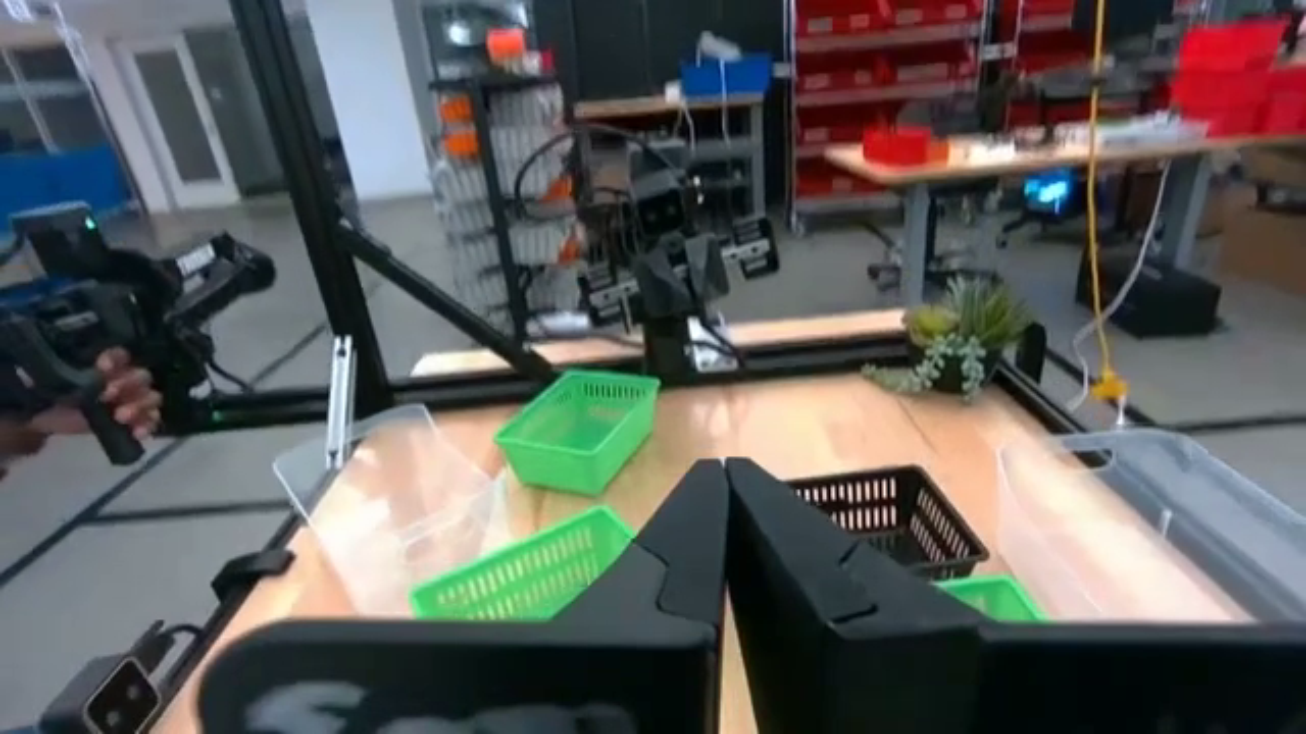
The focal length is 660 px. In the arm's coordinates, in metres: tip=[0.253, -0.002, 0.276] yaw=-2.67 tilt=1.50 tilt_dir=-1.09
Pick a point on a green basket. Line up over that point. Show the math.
Green basket: pixel (523, 582)
Spot straight below the gripper: below the image
Gap right in the image ≈ -0.135 m
Gap up in the image ≈ 0.274 m
Image right, in the arm's axes = (cos(yaw), sin(yaw)) = (cos(-2.67), sin(-2.67)) = (-0.891, -0.454)
Image up, in the arm's axes = (-sin(yaw), cos(yaw)) = (0.454, -0.891)
Move = gap right · image right + gap up · image up = -0.135 · (-0.891, -0.454) + 0.274 · (0.454, -0.891) = (0.245, -0.183) m
Goal = tip + move = (0.253, -0.002) + (0.245, -0.183) = (0.498, -0.185) m
Length of the move = √(0.245² + (-0.183)²) = 0.306 m
Already lined up (within 0.02 m)? 0.306 ≥ 0.02, so no
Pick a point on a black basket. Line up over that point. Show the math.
Black basket: pixel (886, 502)
Spot straight below the gripper: below the image
Gap right in the image ≈ 0.141 m
Gap up in the image ≈ 0.334 m
Image right, in the arm's axes = (cos(yaw), sin(yaw)) = (cos(-2.67), sin(-2.67)) = (-0.891, -0.454)
Image up, in the arm's axes = (-sin(yaw), cos(yaw)) = (0.454, -0.891)
Move = gap right · image right + gap up · image up = 0.141 · (-0.891, -0.454) + 0.334 · (0.454, -0.891) = (0.026, -0.362) m
Goal = tip + move = (0.253, -0.002) + (0.026, -0.362) = (0.279, -0.364) m
Length of the move = √(0.026² + (-0.362)²) = 0.363 m
Already lined up (within 0.02 m)? 0.363 ≥ 0.02, so no
